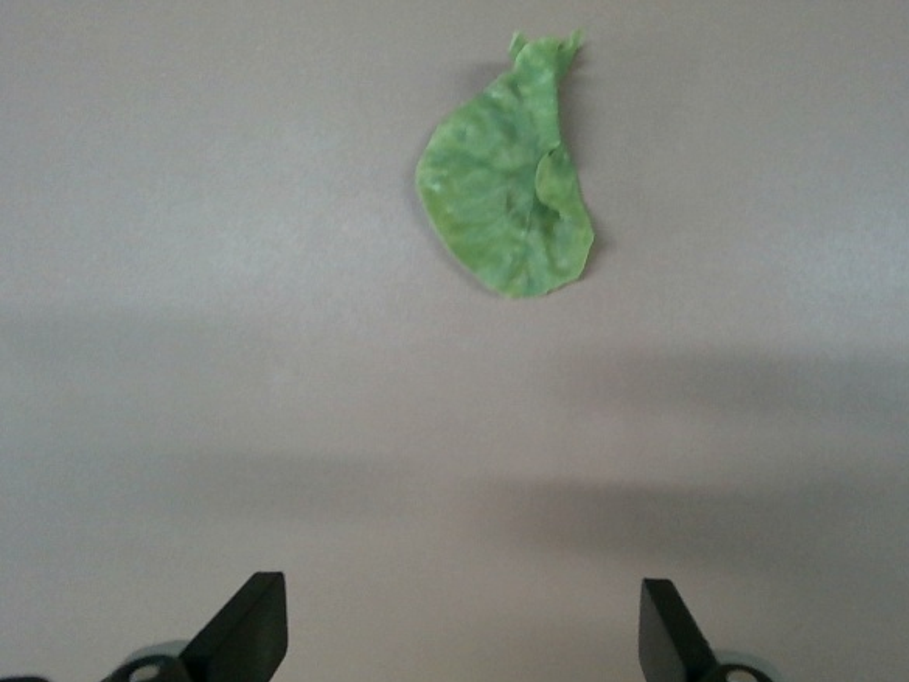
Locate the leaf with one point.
(507, 199)
